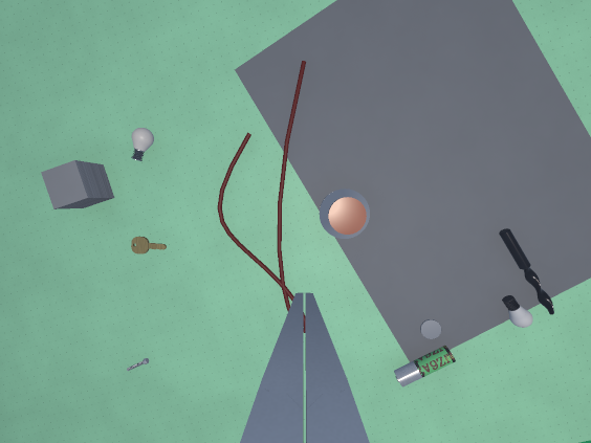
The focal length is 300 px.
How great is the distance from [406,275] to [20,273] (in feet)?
1.562

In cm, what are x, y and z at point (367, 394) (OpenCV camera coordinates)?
(8.5, 20.5, 35.4)

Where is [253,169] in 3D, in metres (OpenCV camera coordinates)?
(-0.049, -0.060, 0.346)

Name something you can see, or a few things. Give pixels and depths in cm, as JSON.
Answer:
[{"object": "coin", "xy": [431, 329], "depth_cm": 33.9}, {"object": "bottle", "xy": [344, 214], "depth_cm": 23.9}, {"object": "bulb", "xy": [141, 142], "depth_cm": 33.5}, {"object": "key", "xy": [145, 245], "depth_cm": 36.1}, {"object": "battery", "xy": [424, 366], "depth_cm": 32.8}]

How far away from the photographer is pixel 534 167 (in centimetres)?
31.9

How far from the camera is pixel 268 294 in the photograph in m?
0.355

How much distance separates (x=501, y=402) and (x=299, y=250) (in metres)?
0.288

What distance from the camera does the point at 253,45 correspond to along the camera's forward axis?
1.101ft

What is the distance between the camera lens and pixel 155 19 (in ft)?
1.125

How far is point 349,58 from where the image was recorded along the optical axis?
12.87 inches

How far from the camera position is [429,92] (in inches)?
12.70

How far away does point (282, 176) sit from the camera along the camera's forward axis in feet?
1.108

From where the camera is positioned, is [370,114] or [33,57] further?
[33,57]

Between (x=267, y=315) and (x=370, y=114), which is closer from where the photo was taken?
(x=370, y=114)

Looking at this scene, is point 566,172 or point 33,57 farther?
point 33,57

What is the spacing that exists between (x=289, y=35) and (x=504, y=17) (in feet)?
0.737

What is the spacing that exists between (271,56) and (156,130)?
0.158 meters

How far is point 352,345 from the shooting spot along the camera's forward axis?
35.1 cm
